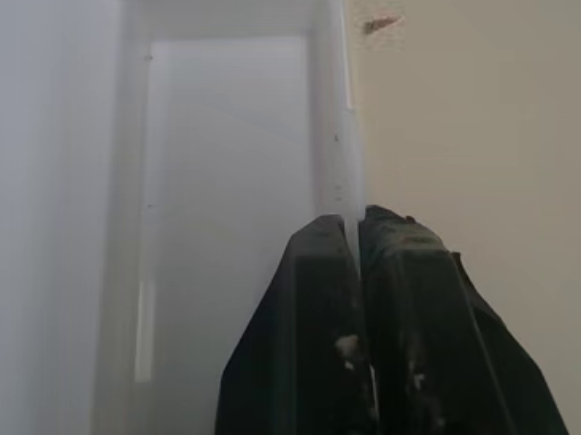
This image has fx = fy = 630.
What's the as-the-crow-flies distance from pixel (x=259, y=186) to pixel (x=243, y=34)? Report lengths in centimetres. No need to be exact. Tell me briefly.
Estimated: 3 centimetres.
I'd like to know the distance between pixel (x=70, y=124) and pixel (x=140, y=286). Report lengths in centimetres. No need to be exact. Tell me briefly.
4 centimetres or so.
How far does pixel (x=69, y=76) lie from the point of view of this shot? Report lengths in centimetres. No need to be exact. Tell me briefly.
Maybe 12 centimetres.
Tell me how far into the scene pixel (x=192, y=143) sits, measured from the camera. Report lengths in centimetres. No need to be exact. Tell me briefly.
Maybe 12 centimetres.
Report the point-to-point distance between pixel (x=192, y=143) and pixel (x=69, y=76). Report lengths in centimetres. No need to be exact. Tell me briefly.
About 3 centimetres.
